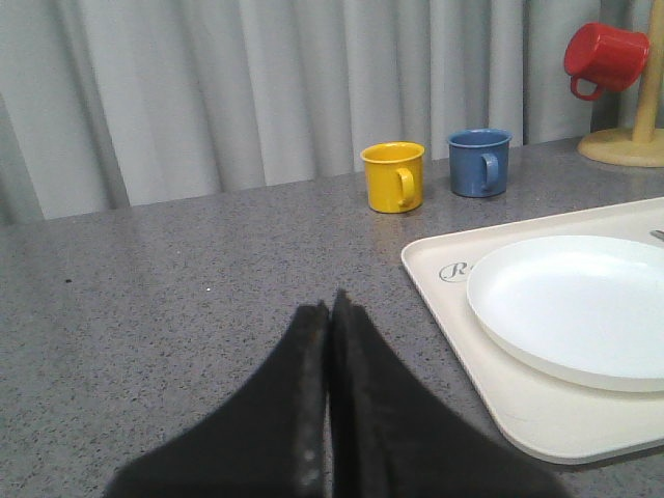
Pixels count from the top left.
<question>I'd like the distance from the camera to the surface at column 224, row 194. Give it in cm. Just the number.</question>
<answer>76.1</answer>
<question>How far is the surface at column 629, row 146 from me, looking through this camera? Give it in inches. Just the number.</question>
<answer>27.9</answer>
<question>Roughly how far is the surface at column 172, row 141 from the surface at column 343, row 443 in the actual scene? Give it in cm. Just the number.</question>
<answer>69.3</answer>
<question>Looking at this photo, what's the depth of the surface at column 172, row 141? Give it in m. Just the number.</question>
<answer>0.721</answer>
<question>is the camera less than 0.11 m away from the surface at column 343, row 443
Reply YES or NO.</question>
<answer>YES.</answer>
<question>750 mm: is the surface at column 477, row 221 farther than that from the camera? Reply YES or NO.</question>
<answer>NO.</answer>
